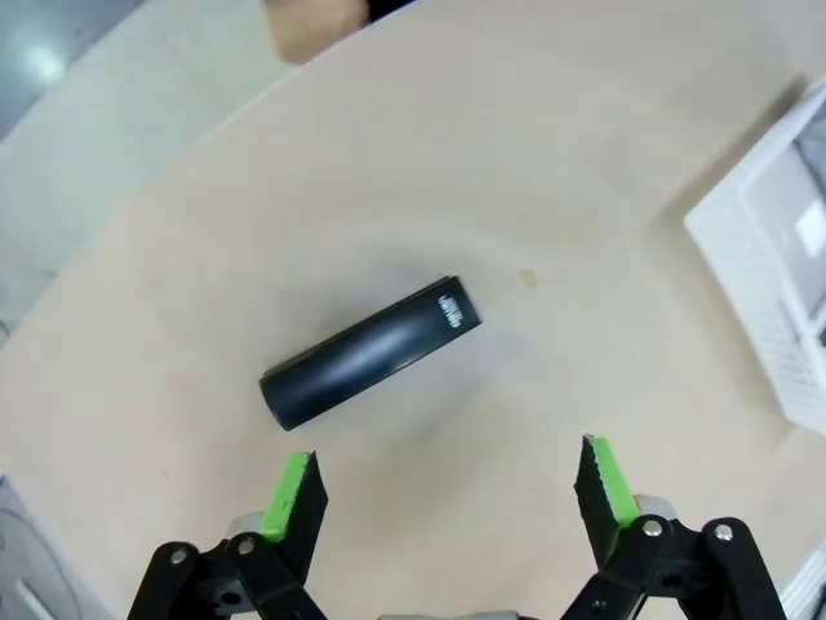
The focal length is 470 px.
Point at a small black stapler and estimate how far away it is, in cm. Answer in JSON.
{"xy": [368, 355], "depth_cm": 21.2}
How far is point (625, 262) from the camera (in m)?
0.275
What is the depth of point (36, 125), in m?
1.057
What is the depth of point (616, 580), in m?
0.080
